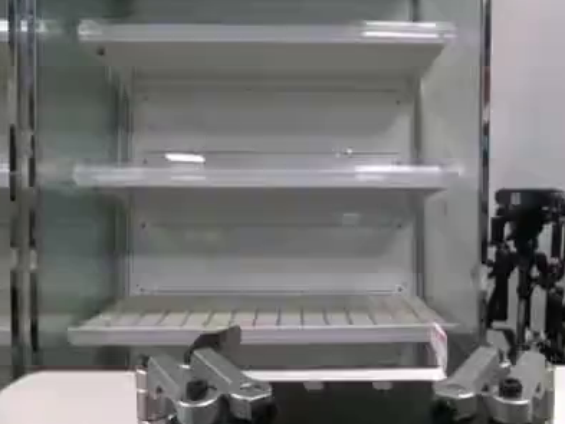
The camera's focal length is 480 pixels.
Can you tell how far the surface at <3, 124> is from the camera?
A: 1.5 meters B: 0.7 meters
A
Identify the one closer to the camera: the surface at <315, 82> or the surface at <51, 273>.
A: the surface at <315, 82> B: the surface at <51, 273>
B
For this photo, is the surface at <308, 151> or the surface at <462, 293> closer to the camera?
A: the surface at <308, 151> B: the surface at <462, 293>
B
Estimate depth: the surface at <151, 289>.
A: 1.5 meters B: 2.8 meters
A
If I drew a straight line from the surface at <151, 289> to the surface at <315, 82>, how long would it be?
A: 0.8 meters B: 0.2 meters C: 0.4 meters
A
